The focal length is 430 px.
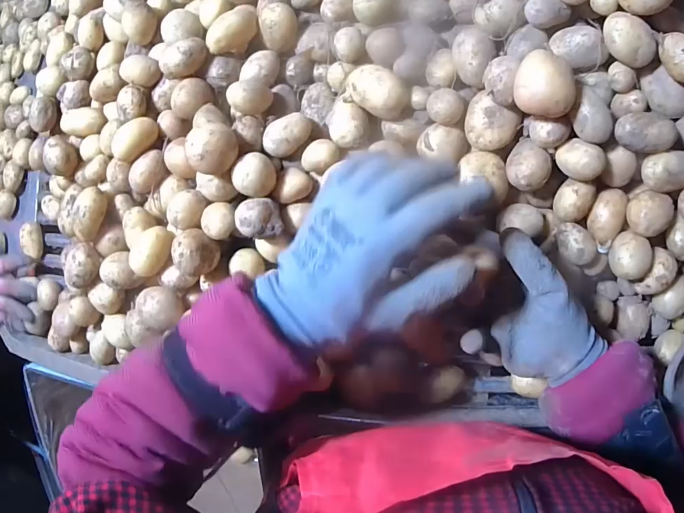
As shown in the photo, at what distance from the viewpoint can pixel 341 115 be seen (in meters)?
0.382

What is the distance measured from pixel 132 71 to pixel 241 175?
0.181 metres

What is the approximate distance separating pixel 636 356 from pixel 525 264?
4.90 inches

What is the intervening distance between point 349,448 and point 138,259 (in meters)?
0.271

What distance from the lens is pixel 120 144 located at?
37.1 centimetres

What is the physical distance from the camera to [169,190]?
1.326 feet

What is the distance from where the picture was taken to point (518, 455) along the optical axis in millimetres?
181

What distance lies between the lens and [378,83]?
354 millimetres

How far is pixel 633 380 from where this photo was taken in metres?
0.267

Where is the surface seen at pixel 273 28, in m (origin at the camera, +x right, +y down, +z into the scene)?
(-0.074, -0.221, 0.372)

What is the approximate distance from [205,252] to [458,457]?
283mm

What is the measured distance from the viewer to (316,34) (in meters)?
0.385

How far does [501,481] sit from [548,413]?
0.483 feet

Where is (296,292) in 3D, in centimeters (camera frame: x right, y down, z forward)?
(-2.9, 2.3, 26.6)

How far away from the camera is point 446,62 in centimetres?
34.7

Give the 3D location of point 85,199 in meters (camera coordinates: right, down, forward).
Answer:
(-0.271, -0.055, 0.385)

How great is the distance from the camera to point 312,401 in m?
0.425

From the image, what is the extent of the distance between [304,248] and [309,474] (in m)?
0.139

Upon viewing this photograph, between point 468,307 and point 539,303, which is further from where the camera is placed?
point 468,307
